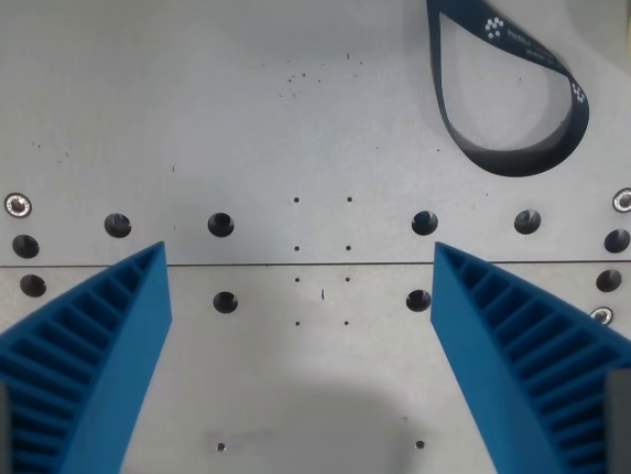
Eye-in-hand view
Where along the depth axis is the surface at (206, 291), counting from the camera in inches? 19 in
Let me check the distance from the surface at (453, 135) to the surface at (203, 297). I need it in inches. 8 in
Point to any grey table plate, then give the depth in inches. (224, 110), 17 in
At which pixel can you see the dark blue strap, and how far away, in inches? (499, 99), 17 in
